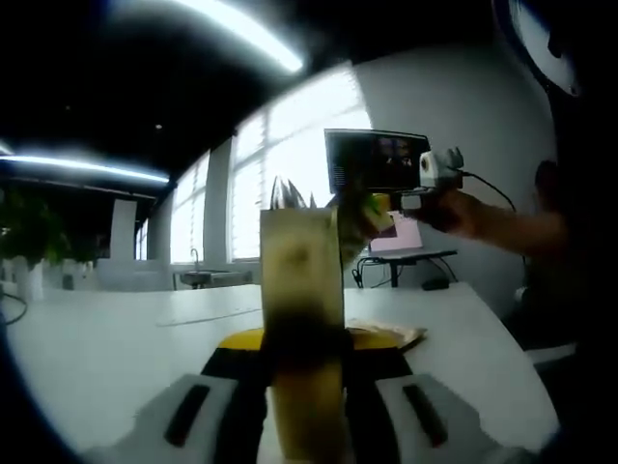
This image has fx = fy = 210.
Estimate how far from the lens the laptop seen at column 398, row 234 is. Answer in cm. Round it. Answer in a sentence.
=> The range from the camera to the laptop seen at column 398, row 234 is 106 cm.
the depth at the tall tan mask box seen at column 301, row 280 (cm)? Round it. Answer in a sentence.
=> The tall tan mask box seen at column 301, row 280 is at a depth of 9 cm.
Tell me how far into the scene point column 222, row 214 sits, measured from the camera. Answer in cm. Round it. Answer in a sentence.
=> In this image, the depth of point column 222, row 214 is roughly 273 cm.
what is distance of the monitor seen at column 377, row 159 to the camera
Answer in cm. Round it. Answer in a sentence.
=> The distance between the camera and the monitor seen at column 377, row 159 comes out to 105 cm.
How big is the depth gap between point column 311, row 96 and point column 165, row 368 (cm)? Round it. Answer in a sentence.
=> The camera's distance to point column 311, row 96 is greater than its distance to point column 165, row 368 by 178 cm.
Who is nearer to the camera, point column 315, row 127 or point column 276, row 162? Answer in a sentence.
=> Point column 315, row 127 and point column 276, row 162 differ in depth, and the closer of them is point column 315, row 127.
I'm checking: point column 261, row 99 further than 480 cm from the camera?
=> no
